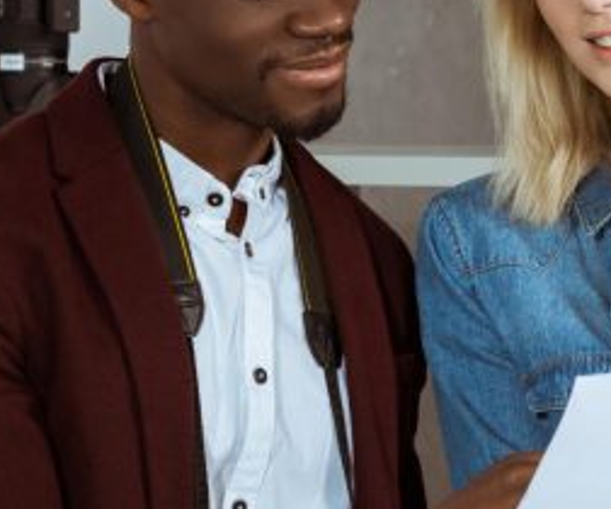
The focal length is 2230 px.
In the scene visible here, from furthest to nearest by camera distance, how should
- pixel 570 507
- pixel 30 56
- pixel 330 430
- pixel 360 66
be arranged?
1. pixel 360 66
2. pixel 30 56
3. pixel 330 430
4. pixel 570 507

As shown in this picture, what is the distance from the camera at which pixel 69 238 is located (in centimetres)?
144

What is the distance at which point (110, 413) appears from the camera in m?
1.40

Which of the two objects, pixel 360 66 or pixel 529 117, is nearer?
pixel 529 117

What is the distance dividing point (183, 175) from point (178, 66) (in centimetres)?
8

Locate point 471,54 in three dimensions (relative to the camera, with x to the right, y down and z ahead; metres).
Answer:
(0.27, -0.32, 3.58)

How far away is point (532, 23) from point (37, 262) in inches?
17.3

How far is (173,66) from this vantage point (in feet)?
4.81

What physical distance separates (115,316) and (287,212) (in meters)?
0.17

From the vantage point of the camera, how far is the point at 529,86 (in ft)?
5.38

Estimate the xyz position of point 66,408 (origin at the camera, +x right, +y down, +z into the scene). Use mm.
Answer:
(-149, 97, 1411)

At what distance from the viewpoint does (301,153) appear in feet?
5.15

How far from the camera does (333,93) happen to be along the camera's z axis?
1443 millimetres

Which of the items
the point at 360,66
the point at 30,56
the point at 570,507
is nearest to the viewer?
the point at 570,507

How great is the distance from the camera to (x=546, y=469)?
1224 millimetres

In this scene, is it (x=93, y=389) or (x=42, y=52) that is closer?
(x=93, y=389)

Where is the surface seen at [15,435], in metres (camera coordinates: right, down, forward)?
(-0.18, 0.11, 1.37)

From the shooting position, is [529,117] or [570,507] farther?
[529,117]

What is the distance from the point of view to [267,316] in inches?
57.8

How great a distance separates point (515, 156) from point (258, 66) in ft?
0.91

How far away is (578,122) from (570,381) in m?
0.21

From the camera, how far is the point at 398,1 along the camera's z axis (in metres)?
3.38

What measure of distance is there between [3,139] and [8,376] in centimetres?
18
